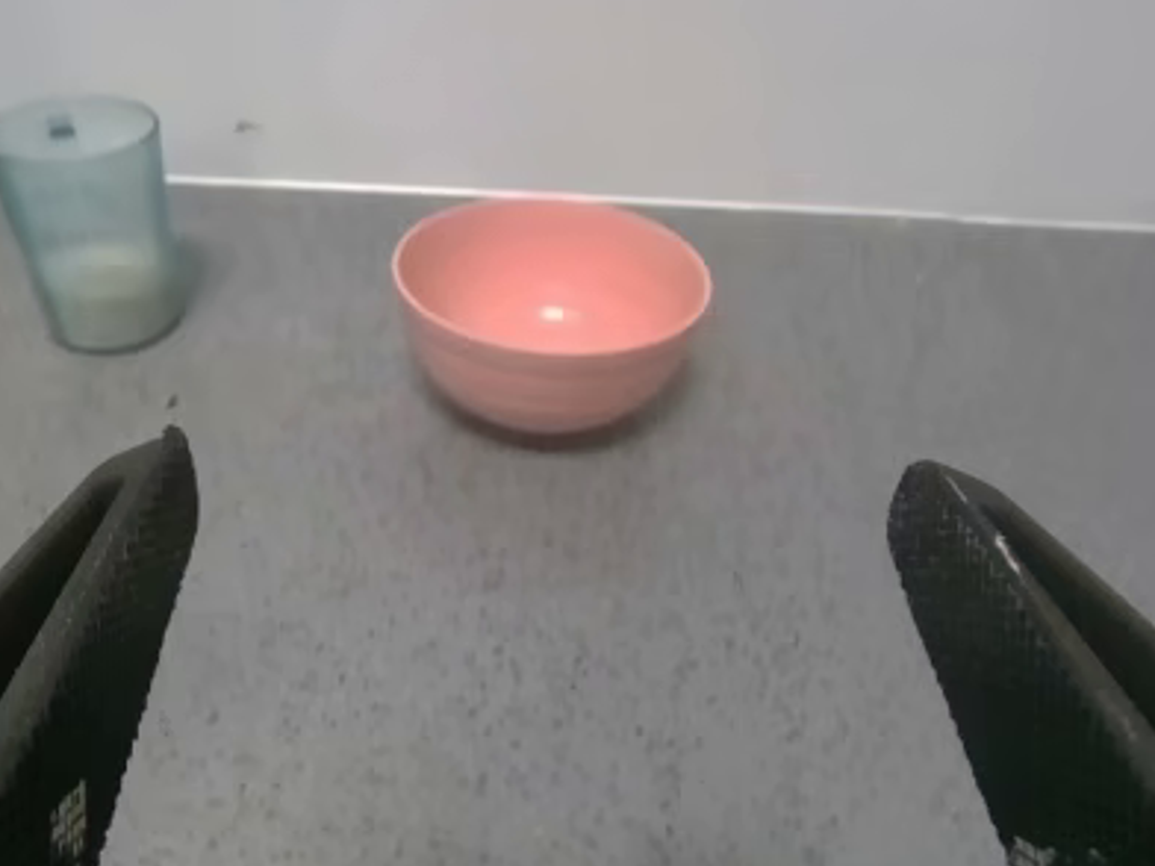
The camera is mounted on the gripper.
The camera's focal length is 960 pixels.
At its longest, the cup near (x=81, y=222) measures roughly 13.2 cm.
The estimated width of the cup near (x=81, y=222) is 7.3 cm.
The distance from the cup near (x=81, y=222) to the bowl near (x=552, y=310) is 23.9 cm.
The range from the camera to the cup near (x=81, y=222) is 45.3 cm.
